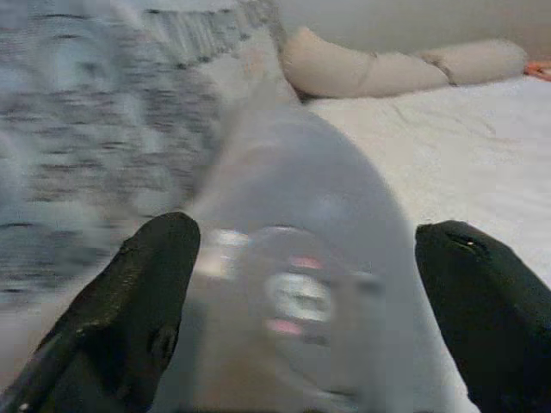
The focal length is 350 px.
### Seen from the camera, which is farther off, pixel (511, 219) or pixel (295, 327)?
pixel (511, 219)

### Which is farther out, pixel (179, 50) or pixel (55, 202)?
pixel (179, 50)

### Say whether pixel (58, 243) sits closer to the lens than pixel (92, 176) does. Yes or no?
yes

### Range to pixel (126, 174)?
22.4 centimeters

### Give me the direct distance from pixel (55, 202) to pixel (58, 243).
2.0 centimeters

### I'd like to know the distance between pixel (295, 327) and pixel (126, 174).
15.6 centimeters

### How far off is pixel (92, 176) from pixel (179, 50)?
20.7 centimeters

